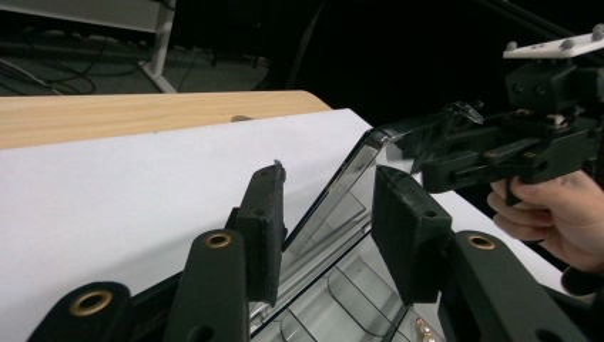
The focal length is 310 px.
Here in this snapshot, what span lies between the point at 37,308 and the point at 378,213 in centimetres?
18.2

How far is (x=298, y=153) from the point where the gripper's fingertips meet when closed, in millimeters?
282

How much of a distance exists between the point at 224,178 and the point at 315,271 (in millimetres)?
142

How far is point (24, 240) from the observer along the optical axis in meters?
0.180

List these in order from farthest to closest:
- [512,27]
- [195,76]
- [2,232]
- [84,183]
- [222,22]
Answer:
[222,22], [195,76], [512,27], [84,183], [2,232]

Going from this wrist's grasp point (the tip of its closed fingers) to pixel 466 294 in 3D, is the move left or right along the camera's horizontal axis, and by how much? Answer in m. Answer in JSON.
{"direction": "right", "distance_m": 0.022}

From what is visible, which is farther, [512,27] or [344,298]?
[512,27]

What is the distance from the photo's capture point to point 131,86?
1.574 m

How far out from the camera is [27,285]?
16.4 cm

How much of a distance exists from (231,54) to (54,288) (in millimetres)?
2506

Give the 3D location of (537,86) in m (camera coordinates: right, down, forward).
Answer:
(0.172, -0.062, 0.223)

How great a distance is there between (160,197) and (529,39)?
1133 millimetres

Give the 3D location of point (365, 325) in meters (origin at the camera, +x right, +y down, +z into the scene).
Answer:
(0.049, 0.120, 0.239)

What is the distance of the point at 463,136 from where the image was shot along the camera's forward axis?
0.242m

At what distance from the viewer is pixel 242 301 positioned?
0.051 metres

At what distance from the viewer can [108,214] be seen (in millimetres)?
216

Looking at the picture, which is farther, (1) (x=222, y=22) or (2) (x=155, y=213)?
(1) (x=222, y=22)

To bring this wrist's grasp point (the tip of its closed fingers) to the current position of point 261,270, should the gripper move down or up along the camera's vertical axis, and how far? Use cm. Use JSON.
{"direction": "down", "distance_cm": 1.7}

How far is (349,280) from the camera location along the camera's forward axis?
0.268 meters

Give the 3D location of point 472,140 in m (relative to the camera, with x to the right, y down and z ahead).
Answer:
(0.134, -0.024, 0.243)

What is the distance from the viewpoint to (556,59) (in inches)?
8.70

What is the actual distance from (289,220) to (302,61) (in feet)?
4.322

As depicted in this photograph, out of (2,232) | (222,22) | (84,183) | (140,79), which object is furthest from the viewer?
(222,22)

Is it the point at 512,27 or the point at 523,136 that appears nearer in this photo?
the point at 523,136

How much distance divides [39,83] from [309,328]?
1.628 m

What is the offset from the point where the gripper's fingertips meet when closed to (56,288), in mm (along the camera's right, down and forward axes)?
(-145, 57, 55)

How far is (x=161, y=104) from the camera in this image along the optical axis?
1.250 feet
